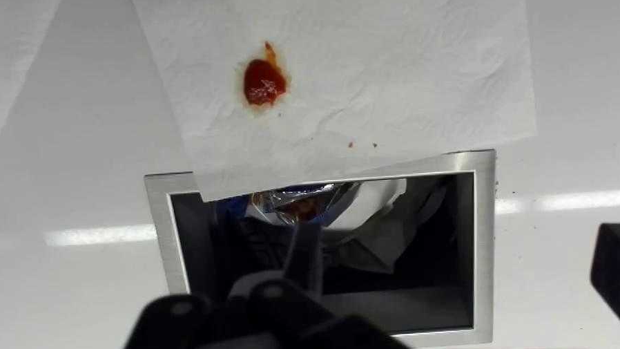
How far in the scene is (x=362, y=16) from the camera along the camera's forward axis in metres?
0.376

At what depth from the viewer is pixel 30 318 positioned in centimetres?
49.4

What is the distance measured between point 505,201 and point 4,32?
0.410m

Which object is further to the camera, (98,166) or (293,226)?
(293,226)

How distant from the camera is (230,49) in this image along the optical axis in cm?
39.4

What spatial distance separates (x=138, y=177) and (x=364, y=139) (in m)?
0.190

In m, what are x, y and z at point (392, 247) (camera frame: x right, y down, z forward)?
(0.102, 0.090, 0.617)

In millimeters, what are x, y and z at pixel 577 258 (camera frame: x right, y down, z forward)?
(235, 74, 423)

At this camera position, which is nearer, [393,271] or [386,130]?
[386,130]

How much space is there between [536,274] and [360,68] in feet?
0.786

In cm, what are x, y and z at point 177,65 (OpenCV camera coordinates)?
(-10.0, -8.3, 40.2)

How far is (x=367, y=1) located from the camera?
0.372m

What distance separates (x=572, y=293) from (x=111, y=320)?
42.4 centimetres

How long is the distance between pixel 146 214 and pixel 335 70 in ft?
0.666

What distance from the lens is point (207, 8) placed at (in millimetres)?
386

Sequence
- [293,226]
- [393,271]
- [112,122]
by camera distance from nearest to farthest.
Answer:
[112,122], [393,271], [293,226]

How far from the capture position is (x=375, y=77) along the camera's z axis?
1.277 feet

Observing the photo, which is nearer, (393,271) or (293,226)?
(393,271)

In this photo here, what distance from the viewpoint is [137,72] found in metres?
0.406

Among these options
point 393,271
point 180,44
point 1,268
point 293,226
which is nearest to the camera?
point 180,44

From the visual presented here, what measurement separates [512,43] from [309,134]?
17.1 centimetres

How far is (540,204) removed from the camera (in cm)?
41.0

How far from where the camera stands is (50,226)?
18.08 inches
